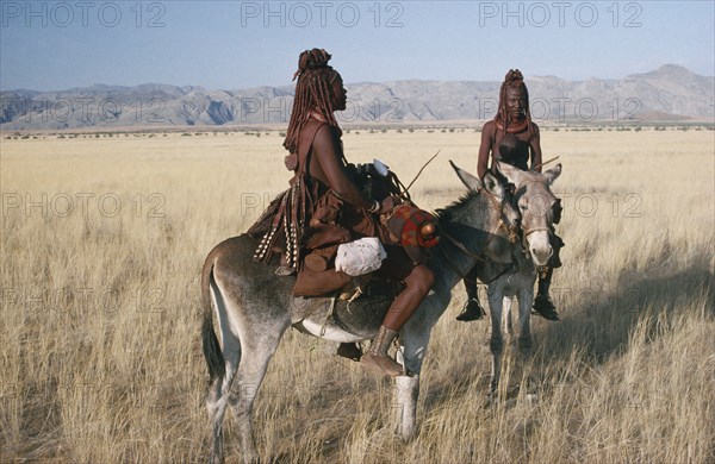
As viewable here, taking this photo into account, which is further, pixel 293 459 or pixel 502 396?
pixel 502 396

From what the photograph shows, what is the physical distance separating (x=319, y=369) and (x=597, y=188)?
1741 cm

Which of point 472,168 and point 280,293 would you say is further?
point 472,168

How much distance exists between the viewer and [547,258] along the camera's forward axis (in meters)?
4.37

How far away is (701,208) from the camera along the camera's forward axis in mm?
15422

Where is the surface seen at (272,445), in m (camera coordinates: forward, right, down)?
(4.64, -0.66, 1.65)

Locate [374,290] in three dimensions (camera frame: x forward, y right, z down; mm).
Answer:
(4203, 121, 413)

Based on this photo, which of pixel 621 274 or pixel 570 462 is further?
pixel 621 274

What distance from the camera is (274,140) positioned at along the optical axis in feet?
225

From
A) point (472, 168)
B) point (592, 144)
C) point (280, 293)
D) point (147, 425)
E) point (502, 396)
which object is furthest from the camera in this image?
point (592, 144)

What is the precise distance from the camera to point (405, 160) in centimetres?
3303

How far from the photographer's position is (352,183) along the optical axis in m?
3.89

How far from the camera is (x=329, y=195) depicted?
4008mm

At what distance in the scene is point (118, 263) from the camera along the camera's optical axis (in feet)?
32.0

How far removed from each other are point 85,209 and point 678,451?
14237mm

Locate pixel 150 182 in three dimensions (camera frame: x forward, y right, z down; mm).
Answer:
(22500, -7756, -1855)

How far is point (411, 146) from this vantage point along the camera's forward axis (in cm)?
4916

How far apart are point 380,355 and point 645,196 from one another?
16.5 metres

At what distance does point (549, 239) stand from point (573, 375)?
2.19 meters

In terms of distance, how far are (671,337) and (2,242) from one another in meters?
10.9

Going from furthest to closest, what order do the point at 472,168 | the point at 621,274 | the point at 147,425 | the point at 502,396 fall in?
1. the point at 472,168
2. the point at 621,274
3. the point at 502,396
4. the point at 147,425

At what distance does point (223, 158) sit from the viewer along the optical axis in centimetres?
3675

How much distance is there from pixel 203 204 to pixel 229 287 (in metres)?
13.3
